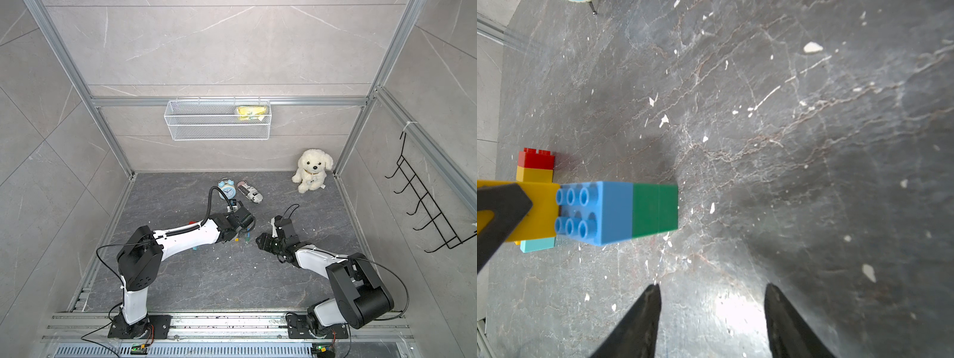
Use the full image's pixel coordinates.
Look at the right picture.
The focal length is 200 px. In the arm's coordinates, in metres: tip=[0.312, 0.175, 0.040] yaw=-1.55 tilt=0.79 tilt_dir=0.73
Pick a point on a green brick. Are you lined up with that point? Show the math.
Green brick: pixel (656, 210)
Spot straight below the gripper: (743, 275)
Error right in the picture: about -0.055 m
Error up in the picture: about 0.034 m
Picture right, in the arm's axes = (cos(yaw), sin(yaw)) = (cos(-1.55), sin(-1.55)) = (0.021, -1.000)
Picture up, in the arm's axes = (-sin(yaw), cos(yaw)) = (1.000, 0.021)
Move = error right * picture right + error up * picture up = -0.055 * (0.021, -1.000) + 0.034 * (1.000, 0.021) = (0.033, 0.056) m
Goal = tip + move = (0.312, 0.175) + (0.033, 0.056) = (0.345, 0.231) m
Length of the move = sqrt(0.033^2 + 0.056^2) = 0.065 m
Lined up (within 0.02 m)? 0.065 >= 0.02, so no
